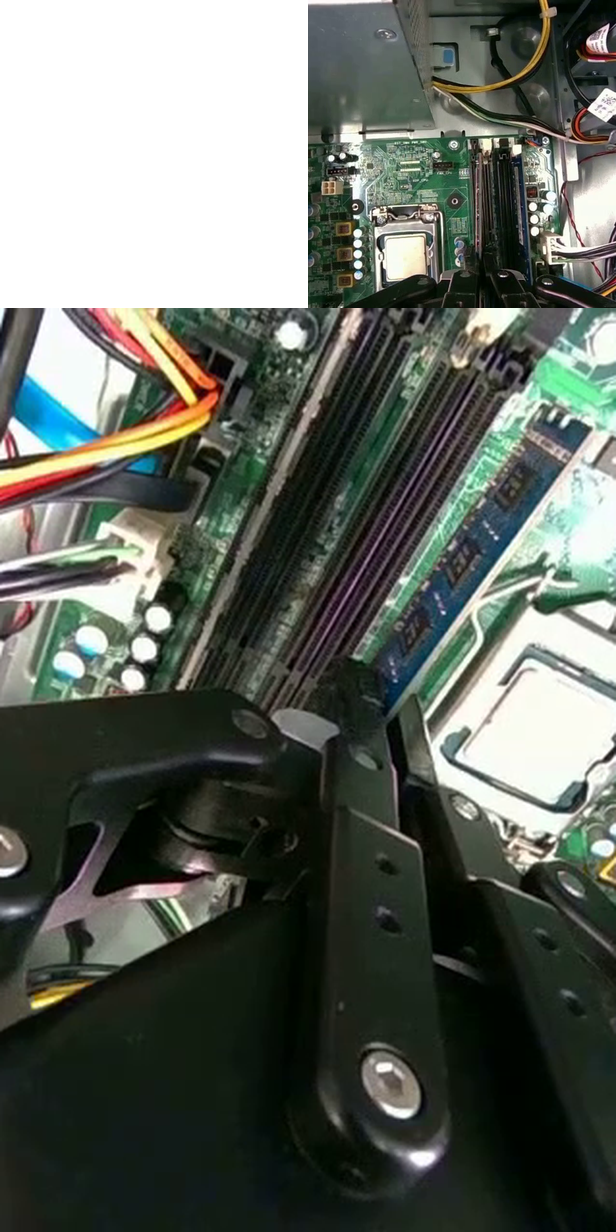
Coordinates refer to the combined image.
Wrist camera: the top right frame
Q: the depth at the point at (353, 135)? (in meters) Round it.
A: approx. 0.20 m
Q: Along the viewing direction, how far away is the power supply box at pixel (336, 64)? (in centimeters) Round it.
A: approx. 9 cm
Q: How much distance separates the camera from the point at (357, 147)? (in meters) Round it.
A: approx. 0.20 m
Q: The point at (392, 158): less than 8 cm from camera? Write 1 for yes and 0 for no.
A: 0
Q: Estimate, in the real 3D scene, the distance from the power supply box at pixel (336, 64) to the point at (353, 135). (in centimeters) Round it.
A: approx. 12 cm
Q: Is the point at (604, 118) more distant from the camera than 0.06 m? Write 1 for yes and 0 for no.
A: 1
